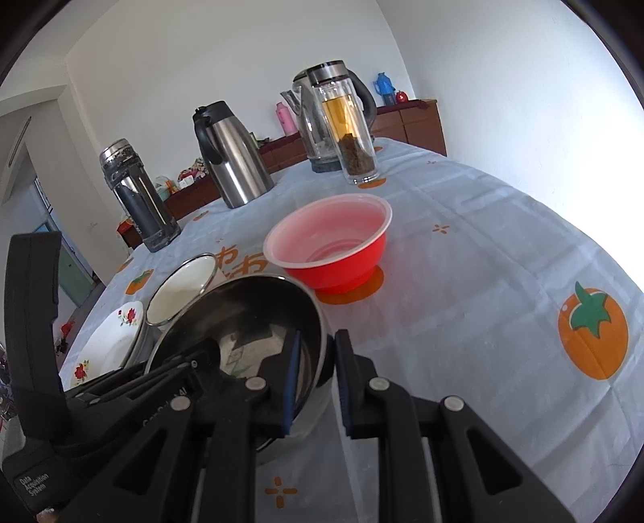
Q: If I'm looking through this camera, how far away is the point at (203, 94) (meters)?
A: 1.847
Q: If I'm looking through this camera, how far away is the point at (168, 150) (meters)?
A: 2.149
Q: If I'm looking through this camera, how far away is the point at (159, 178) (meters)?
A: 2.296
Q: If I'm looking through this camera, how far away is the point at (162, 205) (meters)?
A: 0.539
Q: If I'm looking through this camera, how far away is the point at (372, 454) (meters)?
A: 0.107
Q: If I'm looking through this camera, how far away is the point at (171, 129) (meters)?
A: 2.010
